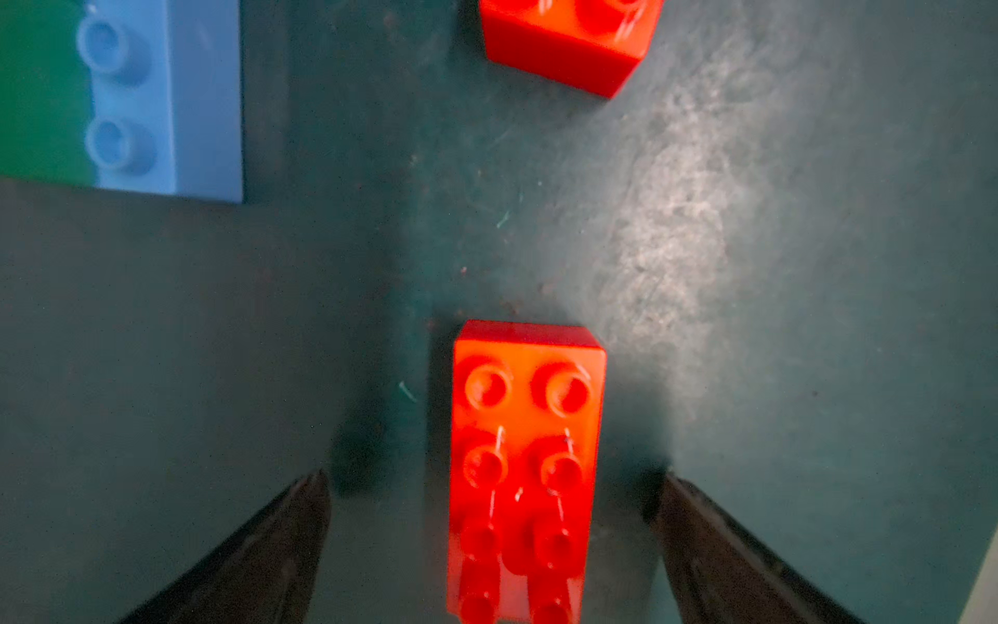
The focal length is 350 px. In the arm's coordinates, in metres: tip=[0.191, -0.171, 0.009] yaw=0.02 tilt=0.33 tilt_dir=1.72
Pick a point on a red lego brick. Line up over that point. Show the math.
Red lego brick: pixel (580, 42)
Going straight down, the gripper lands at: (495, 501)
Error right in the image ≈ 0.017 m
Error up in the image ≈ 0.100 m
Image right, in the arm's axes = (cos(yaw), sin(yaw)) = (cos(0.02), sin(0.02)) = (1.000, 0.020)
Image up, in the arm's axes = (-sin(yaw), cos(yaw)) = (-0.020, 1.000)
Move = error right · image right + error up · image up = 0.017 · (1.000, 0.020) + 0.100 · (-0.020, 1.000) = (0.015, 0.100) m
New position = tip + move = (0.191, -0.171) + (0.015, 0.100) = (0.206, -0.071) m
Distance to move = √(0.015² + 0.100²) = 0.101 m
Lined up already (within 0.02 m)? 0.101 ≥ 0.02, so no
